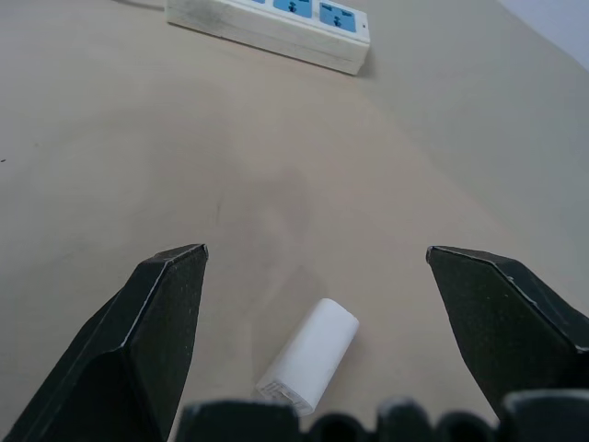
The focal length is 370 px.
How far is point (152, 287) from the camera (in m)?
0.069
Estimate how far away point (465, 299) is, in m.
0.084
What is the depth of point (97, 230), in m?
0.190
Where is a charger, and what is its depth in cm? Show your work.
Position in the image: (311, 355)
Edge pixels: (287, 344), (335, 370)
Size in the image = sqrt((335 - 287)^2 + (370 - 344)^2) = 55 px
Real size ≈ 2.6 cm
Depth = focal length * real size / size in the image = 370 * 2.6 / 55 = 17.5 cm
